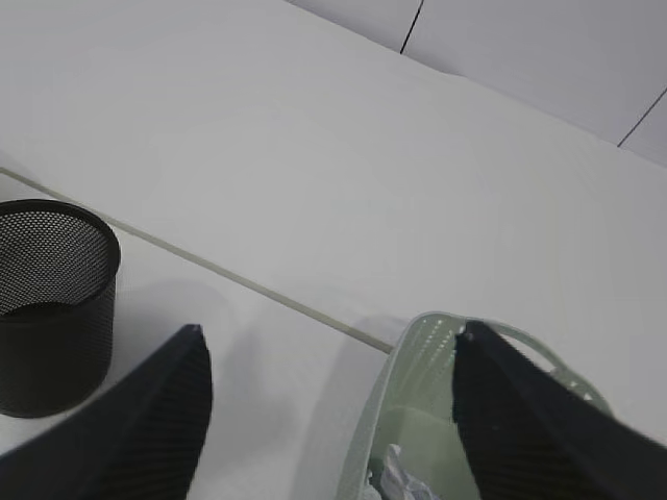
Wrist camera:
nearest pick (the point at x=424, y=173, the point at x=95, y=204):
the point at x=95, y=204
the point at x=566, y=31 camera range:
30.1 inches
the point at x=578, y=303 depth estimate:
21.3 inches
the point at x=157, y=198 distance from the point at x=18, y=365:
8.8 inches
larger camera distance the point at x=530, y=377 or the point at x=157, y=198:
the point at x=157, y=198
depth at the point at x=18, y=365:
10.3 inches
